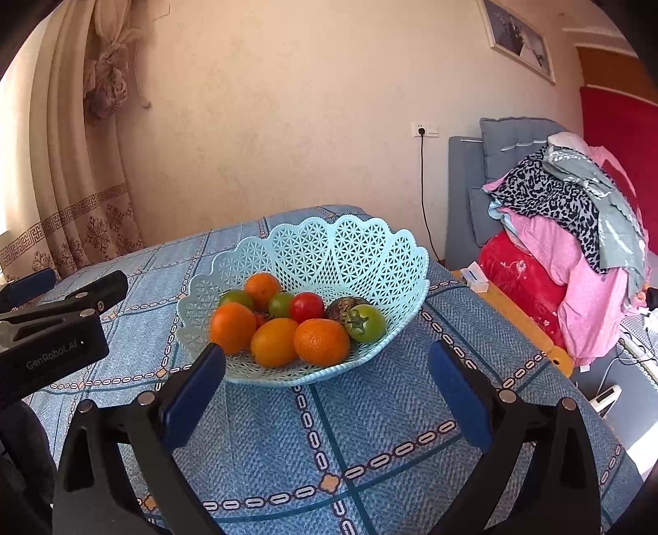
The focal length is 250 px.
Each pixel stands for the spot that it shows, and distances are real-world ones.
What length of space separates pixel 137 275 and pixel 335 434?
0.439 m

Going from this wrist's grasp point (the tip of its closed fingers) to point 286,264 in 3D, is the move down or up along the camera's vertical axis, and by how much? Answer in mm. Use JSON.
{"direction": "up", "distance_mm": 46}

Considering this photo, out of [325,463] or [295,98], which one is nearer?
[325,463]

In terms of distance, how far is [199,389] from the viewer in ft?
0.258

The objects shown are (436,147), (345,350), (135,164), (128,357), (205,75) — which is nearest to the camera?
(345,350)

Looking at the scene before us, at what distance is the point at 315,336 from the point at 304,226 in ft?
0.560

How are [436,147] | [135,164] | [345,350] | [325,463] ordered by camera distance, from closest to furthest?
[325,463] < [345,350] < [135,164] < [436,147]

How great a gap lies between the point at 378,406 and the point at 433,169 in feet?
4.790

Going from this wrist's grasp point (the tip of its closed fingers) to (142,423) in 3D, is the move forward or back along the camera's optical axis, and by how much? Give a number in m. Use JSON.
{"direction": "back", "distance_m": 0.080}

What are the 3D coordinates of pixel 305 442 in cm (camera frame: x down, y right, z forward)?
(10.9, -1.3, 13.6)

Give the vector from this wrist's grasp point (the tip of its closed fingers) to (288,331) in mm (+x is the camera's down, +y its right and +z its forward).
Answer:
(8, -30, 56)

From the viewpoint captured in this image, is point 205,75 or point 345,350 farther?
point 205,75

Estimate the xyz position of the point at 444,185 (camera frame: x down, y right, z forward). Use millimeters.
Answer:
(-526, 718, 1355)

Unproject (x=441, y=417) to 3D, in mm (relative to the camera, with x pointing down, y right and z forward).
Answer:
(95, 75, 133)

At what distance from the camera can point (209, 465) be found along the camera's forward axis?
4.73 inches

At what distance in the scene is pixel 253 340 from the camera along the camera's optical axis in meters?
0.184

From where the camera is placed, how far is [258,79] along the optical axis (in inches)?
34.38

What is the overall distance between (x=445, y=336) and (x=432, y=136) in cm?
139.2

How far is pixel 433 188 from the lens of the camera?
135.1 cm

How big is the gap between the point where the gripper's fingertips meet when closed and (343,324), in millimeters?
64

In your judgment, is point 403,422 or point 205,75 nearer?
point 403,422

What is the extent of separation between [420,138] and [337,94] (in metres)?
0.518

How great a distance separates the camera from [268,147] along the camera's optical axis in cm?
104.2

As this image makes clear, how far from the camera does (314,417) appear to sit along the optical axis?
15.0 centimetres

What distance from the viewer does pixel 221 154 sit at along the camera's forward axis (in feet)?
3.267

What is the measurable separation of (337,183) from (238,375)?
1182 mm

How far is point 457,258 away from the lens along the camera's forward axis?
1.458 metres
